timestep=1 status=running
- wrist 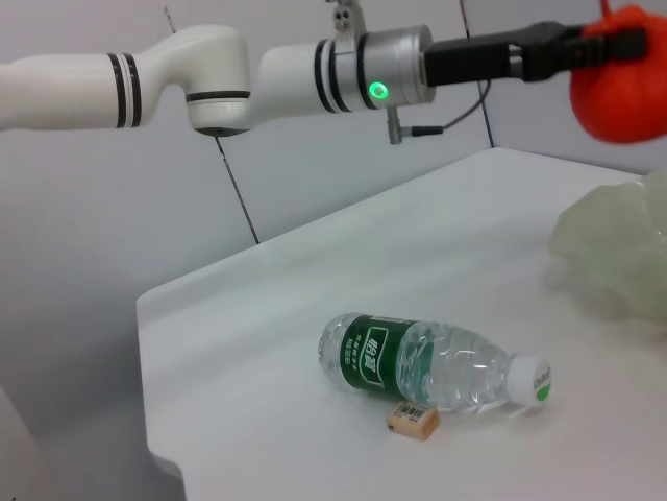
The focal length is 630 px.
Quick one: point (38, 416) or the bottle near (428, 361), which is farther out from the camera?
point (38, 416)
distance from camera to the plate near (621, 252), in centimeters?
53.7
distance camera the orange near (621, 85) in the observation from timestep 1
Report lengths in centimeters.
38.1
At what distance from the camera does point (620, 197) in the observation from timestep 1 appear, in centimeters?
57.6
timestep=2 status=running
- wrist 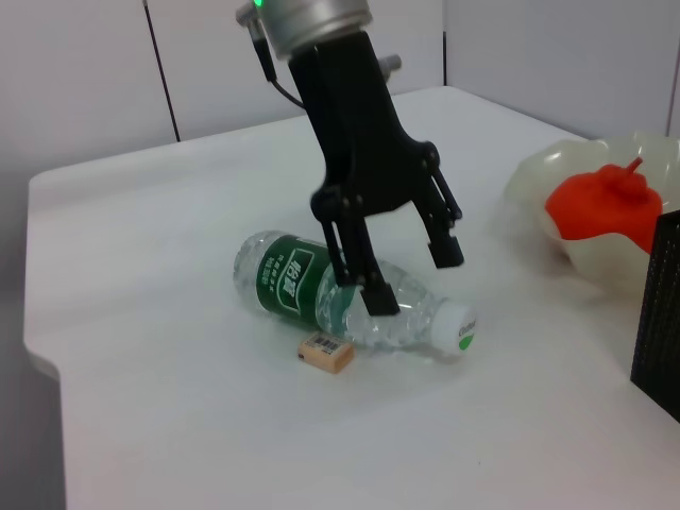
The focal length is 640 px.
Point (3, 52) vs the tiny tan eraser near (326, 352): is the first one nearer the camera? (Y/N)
N
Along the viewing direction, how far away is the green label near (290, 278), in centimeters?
43.8
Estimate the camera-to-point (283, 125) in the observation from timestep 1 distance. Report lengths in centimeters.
90.5
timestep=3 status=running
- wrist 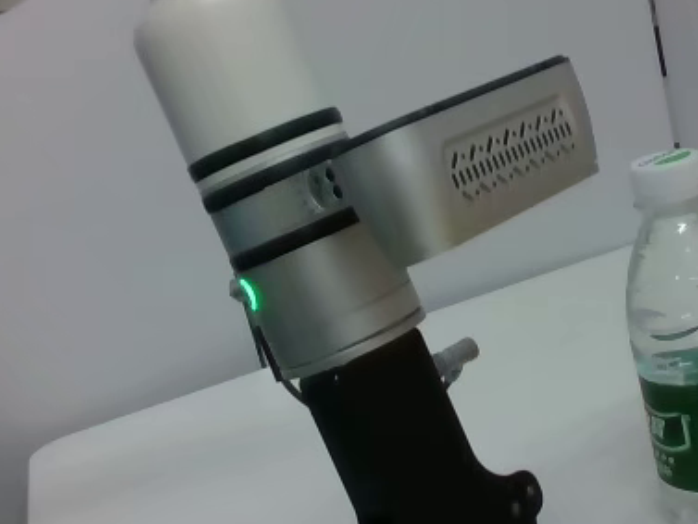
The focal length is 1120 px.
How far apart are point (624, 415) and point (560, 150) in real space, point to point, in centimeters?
33.1
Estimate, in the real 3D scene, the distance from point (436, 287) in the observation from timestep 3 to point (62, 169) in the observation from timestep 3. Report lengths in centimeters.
31.9
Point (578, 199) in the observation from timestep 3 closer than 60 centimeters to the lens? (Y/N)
N
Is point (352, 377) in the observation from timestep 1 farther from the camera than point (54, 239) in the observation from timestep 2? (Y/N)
N
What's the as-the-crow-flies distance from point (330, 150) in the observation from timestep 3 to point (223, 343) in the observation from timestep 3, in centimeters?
56.2
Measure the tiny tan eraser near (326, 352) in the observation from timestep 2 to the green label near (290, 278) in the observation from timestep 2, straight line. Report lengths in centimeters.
5.6
